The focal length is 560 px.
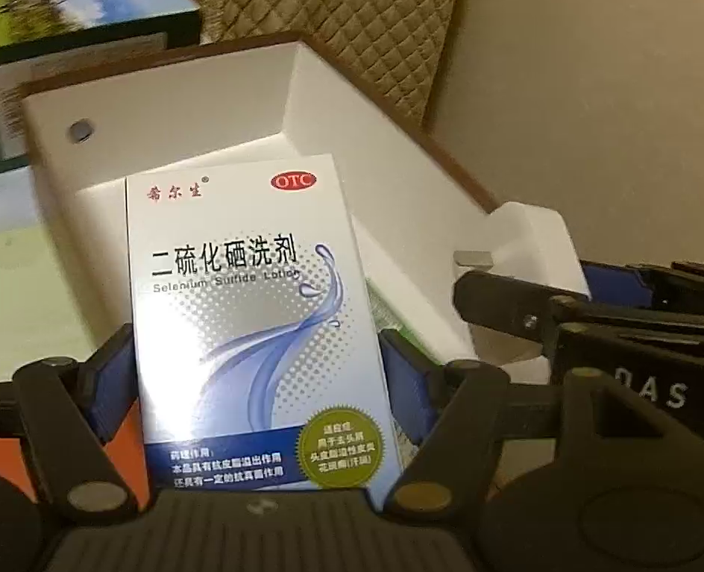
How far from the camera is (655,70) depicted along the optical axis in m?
0.61

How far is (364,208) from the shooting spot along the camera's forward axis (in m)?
0.46

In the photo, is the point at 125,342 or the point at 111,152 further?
the point at 111,152

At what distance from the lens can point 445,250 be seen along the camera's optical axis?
15.87 inches

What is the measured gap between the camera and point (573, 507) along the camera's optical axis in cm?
6.2

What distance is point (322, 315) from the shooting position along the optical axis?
0.14 m

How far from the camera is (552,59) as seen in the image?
0.74 metres

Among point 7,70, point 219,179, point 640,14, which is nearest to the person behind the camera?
point 219,179

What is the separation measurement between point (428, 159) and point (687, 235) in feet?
1.62

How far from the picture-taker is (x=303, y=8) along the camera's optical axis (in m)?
0.64

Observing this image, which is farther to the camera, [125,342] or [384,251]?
[384,251]

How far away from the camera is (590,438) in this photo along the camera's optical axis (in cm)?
7.6

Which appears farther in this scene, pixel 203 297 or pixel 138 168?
pixel 138 168

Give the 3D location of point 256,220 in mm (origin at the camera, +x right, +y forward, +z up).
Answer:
(-25, 143, 17)

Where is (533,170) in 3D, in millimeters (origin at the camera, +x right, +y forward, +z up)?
(294, 846, 174)

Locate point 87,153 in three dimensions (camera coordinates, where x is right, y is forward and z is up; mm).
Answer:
(-205, 390, 101)

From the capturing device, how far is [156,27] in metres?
0.39

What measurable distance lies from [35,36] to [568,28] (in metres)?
0.69

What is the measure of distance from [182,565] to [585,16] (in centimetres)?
80.8

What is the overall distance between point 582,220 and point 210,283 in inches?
30.59

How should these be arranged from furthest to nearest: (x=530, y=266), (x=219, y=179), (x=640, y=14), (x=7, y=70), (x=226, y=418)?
(x=640, y=14), (x=7, y=70), (x=530, y=266), (x=219, y=179), (x=226, y=418)

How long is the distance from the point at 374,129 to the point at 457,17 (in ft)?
1.87
